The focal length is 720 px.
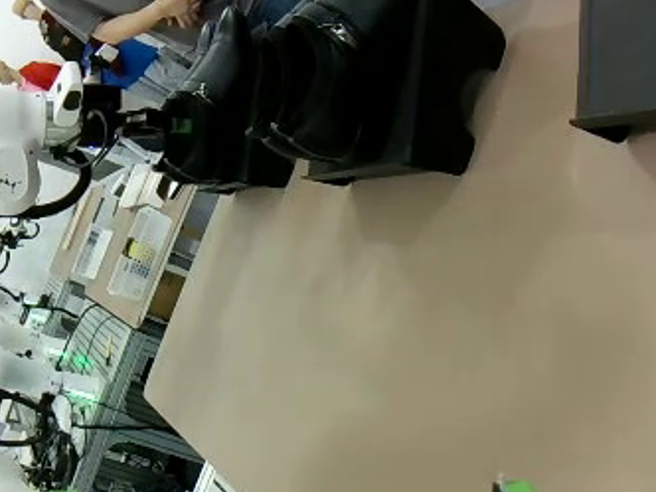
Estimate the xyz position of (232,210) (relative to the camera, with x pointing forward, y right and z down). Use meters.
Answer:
(1.207, -0.162, -0.061)

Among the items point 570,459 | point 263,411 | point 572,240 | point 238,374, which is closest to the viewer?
point 570,459

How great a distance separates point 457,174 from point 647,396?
12.56 inches

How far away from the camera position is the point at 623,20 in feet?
1.419

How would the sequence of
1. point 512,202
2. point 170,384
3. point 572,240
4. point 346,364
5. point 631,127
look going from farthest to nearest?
1. point 170,384
2. point 346,364
3. point 512,202
4. point 572,240
5. point 631,127

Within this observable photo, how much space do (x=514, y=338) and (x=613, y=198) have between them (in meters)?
0.127

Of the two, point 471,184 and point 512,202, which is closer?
point 512,202

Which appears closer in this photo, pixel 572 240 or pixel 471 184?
pixel 572 240

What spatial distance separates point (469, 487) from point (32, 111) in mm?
760

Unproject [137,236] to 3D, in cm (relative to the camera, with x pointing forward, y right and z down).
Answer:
(249.5, -67.9, -4.1)

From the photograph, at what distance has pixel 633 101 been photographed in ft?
1.378

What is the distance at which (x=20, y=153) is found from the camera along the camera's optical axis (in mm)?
916

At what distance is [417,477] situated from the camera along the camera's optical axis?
21.29 inches

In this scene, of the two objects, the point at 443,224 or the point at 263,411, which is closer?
the point at 443,224

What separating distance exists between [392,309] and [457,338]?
0.112 metres

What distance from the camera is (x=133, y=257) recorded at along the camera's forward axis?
2.429m

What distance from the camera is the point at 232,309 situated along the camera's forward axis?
3.362 ft

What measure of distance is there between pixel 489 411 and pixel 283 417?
313 mm

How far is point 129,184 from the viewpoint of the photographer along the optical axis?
112.27 inches

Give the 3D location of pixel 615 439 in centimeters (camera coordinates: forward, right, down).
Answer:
(40.2, 17.8, 11.4)

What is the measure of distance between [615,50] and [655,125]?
0.184 ft

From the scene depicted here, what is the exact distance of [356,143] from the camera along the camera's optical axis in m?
0.714

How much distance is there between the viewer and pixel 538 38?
0.643 metres
